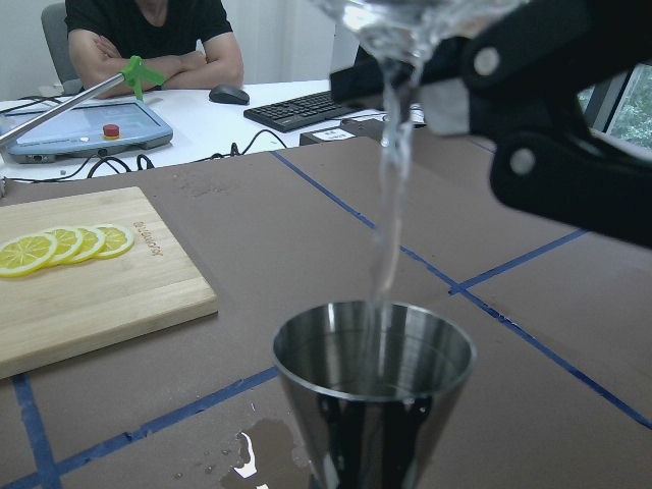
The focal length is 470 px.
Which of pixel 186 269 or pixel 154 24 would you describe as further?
pixel 154 24

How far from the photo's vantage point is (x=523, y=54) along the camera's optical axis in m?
0.081

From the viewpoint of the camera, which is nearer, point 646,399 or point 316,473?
point 316,473

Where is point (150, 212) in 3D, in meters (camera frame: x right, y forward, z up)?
(-0.197, 0.531, 0.039)

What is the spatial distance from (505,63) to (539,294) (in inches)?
19.17

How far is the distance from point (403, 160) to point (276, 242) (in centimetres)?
41.6

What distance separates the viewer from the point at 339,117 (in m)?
1.279

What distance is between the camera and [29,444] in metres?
0.305

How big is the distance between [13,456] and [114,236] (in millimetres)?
229

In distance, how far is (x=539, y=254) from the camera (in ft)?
1.948

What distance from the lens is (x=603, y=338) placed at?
467mm

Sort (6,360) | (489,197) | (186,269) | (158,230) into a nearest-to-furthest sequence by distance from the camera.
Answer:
(6,360)
(186,269)
(158,230)
(489,197)

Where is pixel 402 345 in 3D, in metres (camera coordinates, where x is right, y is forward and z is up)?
(0.025, 0.153, -0.032)

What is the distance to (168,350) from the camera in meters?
0.387

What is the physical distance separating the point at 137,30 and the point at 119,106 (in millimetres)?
371

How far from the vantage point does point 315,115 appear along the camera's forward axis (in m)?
1.214

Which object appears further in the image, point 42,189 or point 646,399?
point 42,189

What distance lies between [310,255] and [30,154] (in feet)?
2.014

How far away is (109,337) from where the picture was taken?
379mm

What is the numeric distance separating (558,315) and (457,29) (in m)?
0.466

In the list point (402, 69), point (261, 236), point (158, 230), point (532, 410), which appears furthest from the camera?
point (261, 236)

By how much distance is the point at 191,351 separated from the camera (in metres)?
0.389

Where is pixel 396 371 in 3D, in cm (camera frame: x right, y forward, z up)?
(2.3, 15.5, -4.1)
